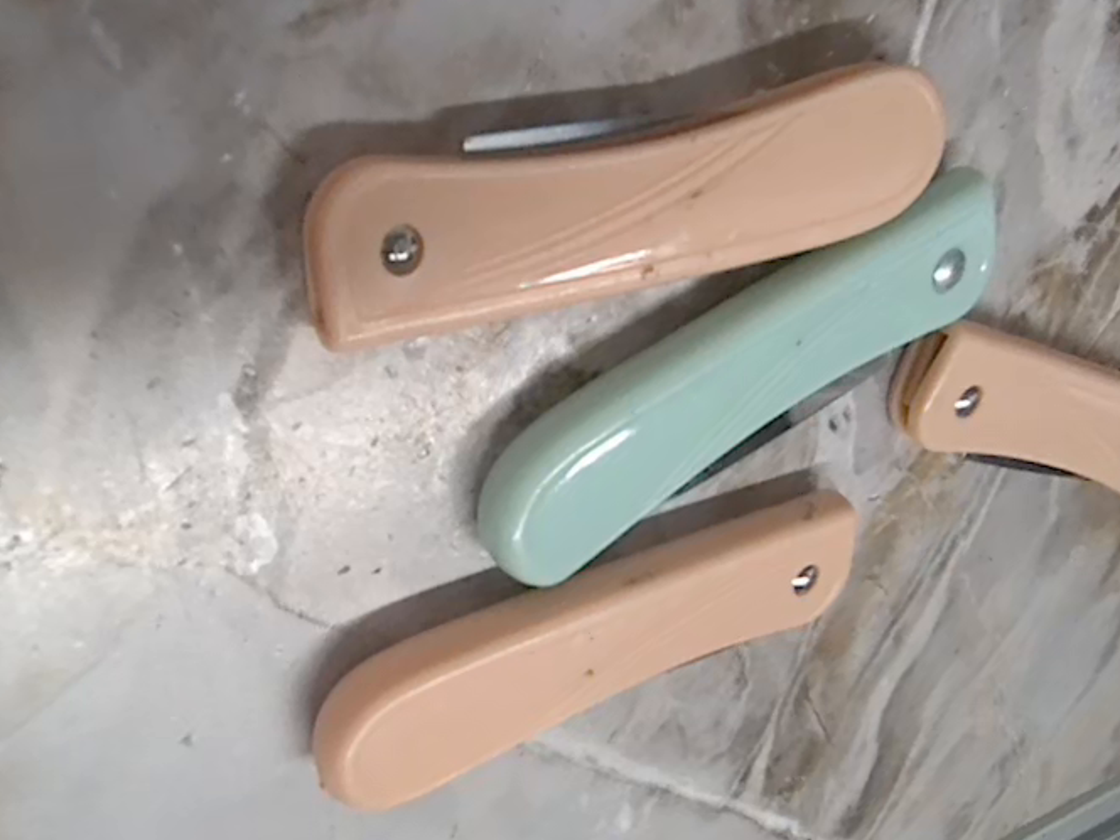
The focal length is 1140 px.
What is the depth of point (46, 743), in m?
0.154
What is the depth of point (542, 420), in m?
0.165
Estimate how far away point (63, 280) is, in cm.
13.3
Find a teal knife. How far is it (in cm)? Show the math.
Location: (626, 442)
Endpoints: (485, 541), (996, 204)
Size in the image = sqrt((996 - 485)**2 + (541 - 204)**2) = 612 px
Actual size ~ 9.7 cm
Depth = focal length * actual size / size in the image = 1140 * 9.7 / 612 = 18.1 cm
